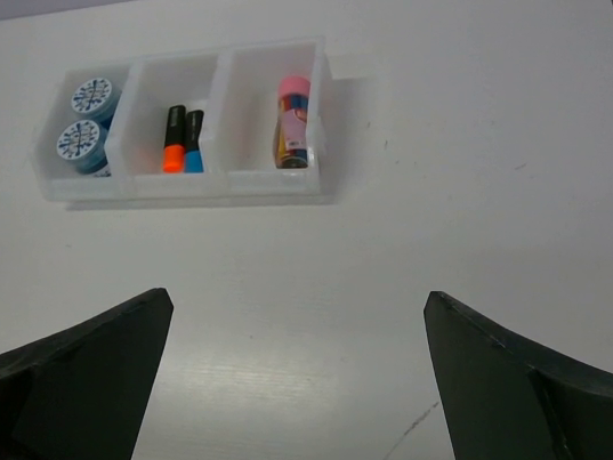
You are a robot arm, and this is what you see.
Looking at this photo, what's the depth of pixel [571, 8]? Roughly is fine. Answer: Approx. 55 centimetres.
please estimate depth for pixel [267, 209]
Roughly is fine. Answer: Approx. 52 centimetres.
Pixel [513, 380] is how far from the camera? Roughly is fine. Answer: Approx. 8 centimetres.
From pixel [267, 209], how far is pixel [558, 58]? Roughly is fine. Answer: Approx. 39 centimetres.
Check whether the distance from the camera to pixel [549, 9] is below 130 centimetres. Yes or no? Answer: Yes.
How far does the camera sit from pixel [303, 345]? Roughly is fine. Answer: Approx. 45 centimetres.
